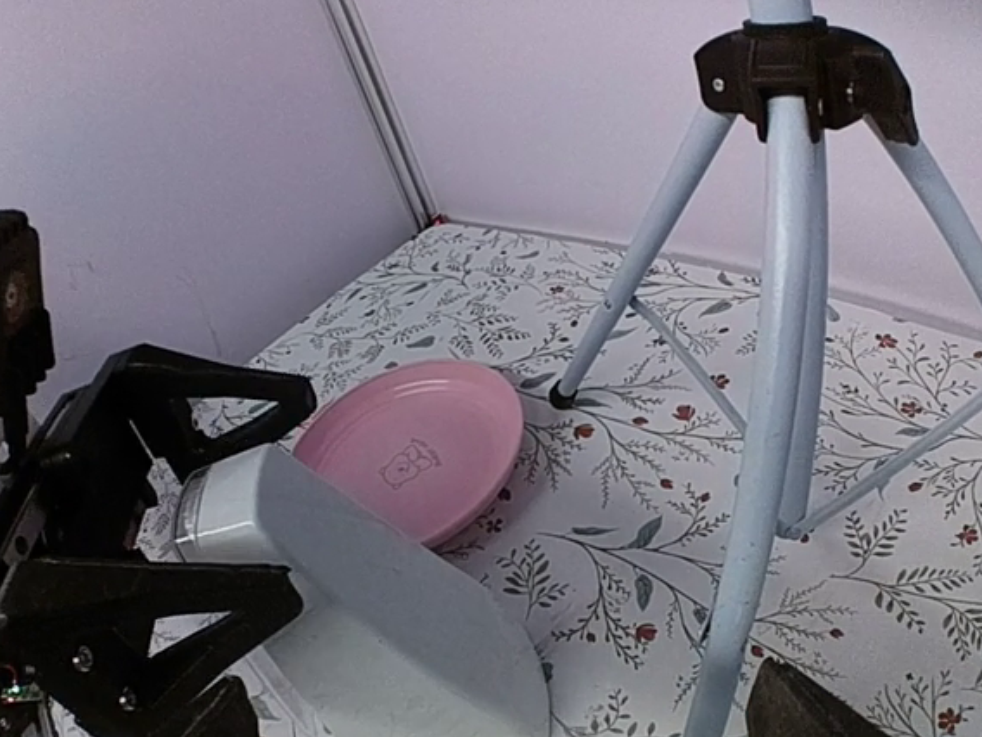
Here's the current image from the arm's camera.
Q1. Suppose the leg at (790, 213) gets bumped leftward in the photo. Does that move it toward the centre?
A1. yes

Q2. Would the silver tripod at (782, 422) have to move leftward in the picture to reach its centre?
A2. yes

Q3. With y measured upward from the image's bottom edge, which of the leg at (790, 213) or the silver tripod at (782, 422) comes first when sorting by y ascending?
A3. the silver tripod

